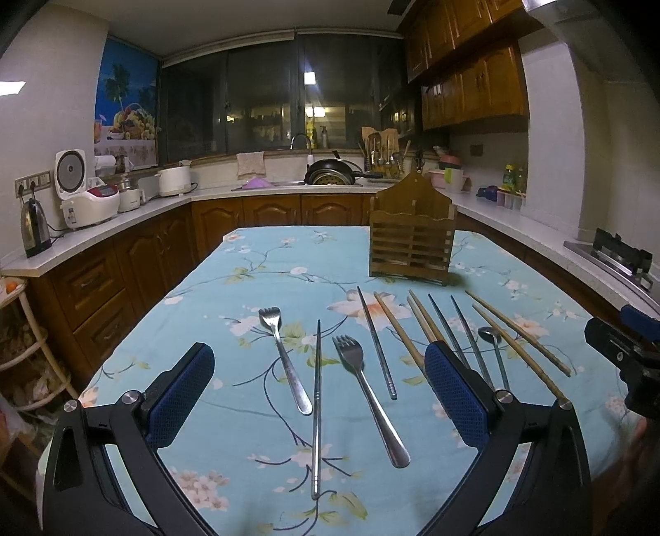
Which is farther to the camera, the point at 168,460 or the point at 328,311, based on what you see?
the point at 328,311

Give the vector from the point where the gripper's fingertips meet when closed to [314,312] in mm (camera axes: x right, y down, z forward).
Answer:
(-4, 21, 213)

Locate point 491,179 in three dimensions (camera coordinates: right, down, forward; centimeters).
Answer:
(116.2, -61.0, 134.1)

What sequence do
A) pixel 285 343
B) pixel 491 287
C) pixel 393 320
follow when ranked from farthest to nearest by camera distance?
pixel 491 287 → pixel 393 320 → pixel 285 343

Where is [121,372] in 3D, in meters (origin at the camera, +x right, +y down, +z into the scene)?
(-0.225, 0.116, 0.209)

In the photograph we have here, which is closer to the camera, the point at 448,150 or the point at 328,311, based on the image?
the point at 328,311

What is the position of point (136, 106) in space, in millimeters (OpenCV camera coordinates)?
(-1532, -1384, 1392)

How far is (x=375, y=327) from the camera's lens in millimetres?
308

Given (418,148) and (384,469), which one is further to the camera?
(418,148)

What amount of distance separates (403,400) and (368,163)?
1.729 m

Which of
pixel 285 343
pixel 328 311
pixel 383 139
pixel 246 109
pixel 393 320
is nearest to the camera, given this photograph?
pixel 285 343

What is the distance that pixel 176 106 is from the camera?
1745 mm

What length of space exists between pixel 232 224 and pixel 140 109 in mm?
1493

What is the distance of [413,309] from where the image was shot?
342mm

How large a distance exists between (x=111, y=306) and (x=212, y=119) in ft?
6.024

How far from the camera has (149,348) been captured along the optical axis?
0.839 feet

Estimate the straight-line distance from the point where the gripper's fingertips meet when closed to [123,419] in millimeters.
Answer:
100

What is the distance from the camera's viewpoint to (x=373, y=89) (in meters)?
1.730

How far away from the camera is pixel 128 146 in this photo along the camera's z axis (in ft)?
4.693

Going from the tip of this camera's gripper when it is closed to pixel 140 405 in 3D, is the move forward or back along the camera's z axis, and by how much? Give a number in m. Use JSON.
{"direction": "back", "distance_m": 0.073}

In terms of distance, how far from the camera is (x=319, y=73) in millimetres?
1689

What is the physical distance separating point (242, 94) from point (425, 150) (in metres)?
1.664

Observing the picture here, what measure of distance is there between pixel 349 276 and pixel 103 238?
93.2 centimetres

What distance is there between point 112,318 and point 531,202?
1.819 metres

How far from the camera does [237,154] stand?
5.897ft

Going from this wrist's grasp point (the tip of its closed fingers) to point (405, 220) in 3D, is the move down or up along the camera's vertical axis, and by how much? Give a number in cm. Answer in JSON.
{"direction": "up", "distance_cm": 11.6}

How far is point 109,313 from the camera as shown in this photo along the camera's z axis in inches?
29.46
